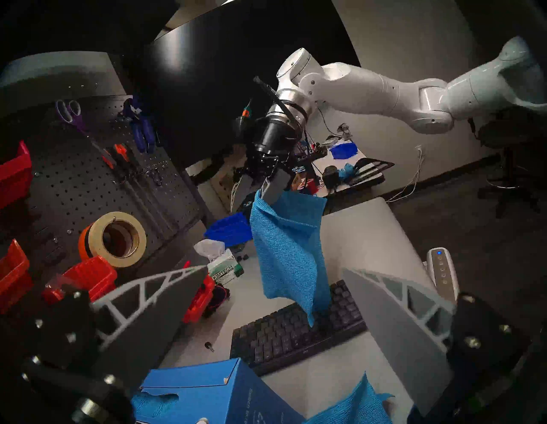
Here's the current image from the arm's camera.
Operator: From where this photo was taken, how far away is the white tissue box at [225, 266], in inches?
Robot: 27.0 in
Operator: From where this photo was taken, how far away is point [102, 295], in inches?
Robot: 11.4 in
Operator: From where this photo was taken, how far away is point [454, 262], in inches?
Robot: 50.9 in
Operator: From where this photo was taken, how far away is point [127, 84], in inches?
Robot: 26.3 in
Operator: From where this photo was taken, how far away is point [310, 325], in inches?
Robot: 13.9 in
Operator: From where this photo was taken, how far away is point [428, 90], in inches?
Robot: 15.3 in
